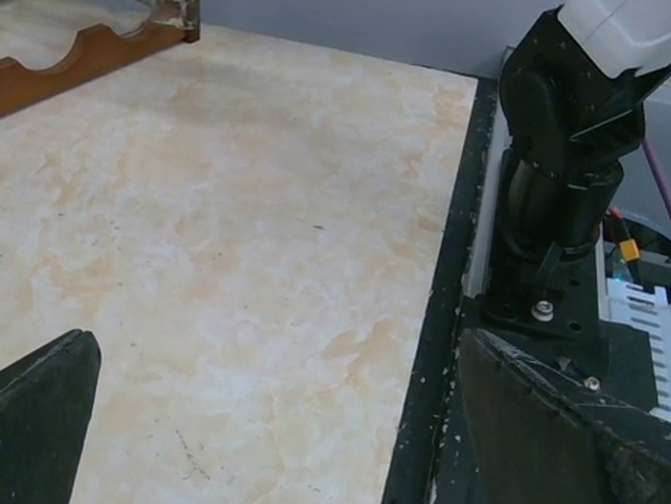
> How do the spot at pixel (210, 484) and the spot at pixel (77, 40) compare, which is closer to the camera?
spot at pixel (210, 484)
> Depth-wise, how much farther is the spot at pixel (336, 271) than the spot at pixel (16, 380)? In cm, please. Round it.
32
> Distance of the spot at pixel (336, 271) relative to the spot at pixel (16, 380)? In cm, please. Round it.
32
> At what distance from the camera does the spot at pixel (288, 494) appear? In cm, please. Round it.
30
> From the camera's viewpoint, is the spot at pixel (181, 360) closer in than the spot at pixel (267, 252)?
Yes.
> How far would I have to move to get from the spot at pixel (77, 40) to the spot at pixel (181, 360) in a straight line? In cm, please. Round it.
35
